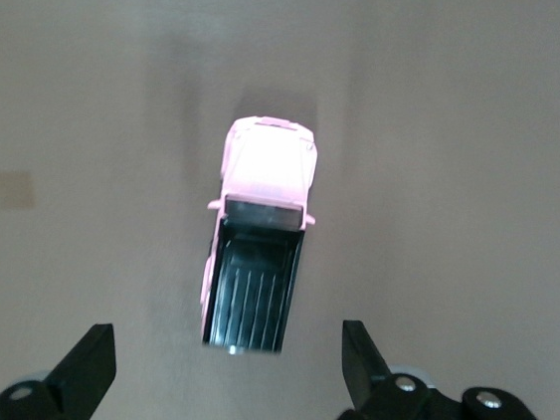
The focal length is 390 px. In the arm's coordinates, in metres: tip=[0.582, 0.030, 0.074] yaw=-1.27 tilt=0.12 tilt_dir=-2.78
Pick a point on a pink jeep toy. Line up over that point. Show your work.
Pink jeep toy: pixel (270, 155)
Spot straight below the gripper: (232, 306)
Gap right in the picture ≈ 0.019 m
Gap up in the picture ≈ 0.069 m
Picture right, in the arm's axes = (cos(yaw), sin(yaw)) = (cos(-1.27), sin(-1.27)) = (0.296, -0.955)
Picture up, in the arm's axes = (-sin(yaw), cos(yaw)) = (0.955, 0.296)
Move = gap right · picture right + gap up · picture up = 0.019 · (0.296, -0.955) + 0.069 · (0.955, 0.296) = (0.072, 0.002) m
Target = tip + move = (0.582, 0.030) + (0.072, 0.002) = (0.654, 0.032) m
Distance to move = √(0.072² + 0.002²) = 0.072 m
Lined up already (within 0.02 m)? 0.072 ≥ 0.02, so no
